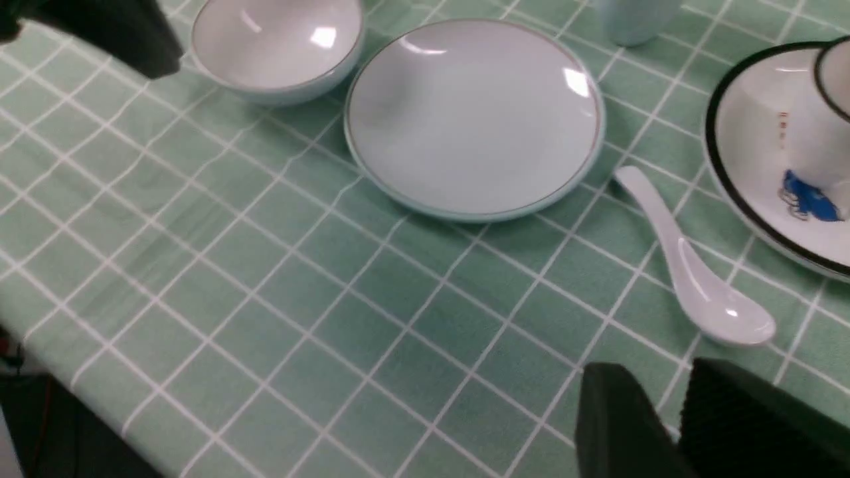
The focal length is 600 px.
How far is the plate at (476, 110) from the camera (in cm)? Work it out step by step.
Physical span ≈ 18.2 cm
Opposite edges: (345, 120), (604, 120)
Apparent span = 604 - 345 = 259 px
Distance = focal length × physical span / apparent span = 600 × 18.2 / 259 = 42.2 cm
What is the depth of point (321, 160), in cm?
43.8
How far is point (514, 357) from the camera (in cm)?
36.5
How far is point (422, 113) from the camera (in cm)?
44.3
